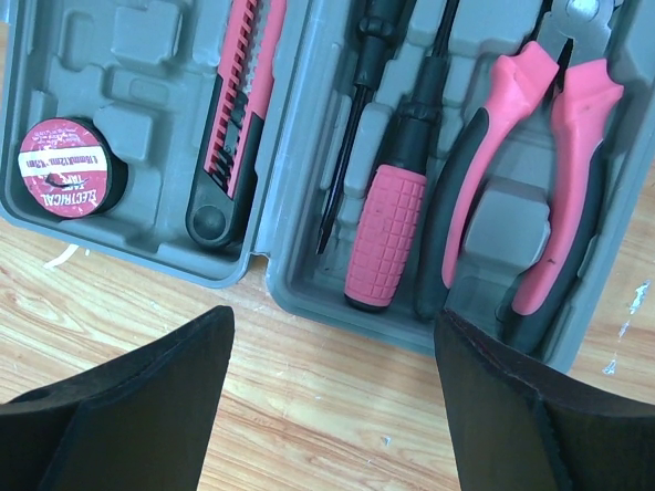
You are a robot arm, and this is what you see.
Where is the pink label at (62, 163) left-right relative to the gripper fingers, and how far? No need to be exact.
Left: 12cm.
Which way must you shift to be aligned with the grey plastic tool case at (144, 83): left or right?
Left.
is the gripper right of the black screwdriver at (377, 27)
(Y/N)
N.
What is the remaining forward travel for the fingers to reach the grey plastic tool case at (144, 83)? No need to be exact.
Roughly 10cm.
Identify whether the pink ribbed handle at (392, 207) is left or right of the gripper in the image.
Right.
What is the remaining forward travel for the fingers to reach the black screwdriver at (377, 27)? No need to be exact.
Roughly 8cm.
